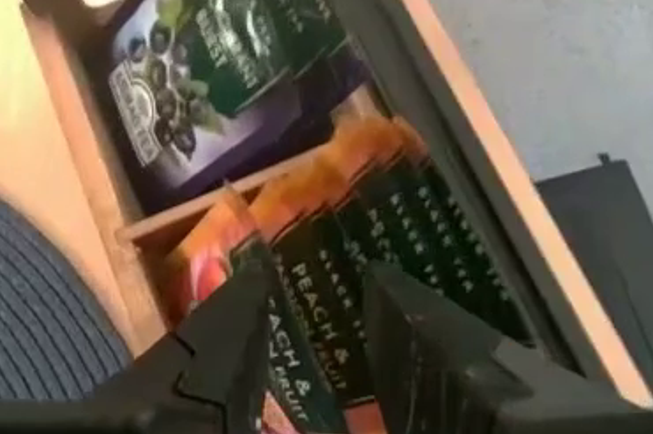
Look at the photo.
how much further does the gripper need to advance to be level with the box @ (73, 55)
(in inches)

3.4 inches

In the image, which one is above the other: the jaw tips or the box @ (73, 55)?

the box @ (73, 55)

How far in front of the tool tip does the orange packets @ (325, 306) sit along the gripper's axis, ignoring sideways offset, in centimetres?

1.4 centimetres

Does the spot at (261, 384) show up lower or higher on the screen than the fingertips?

lower

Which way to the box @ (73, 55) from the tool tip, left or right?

left

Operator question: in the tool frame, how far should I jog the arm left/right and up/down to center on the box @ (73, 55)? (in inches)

2.7 inches left, 1.5 inches up

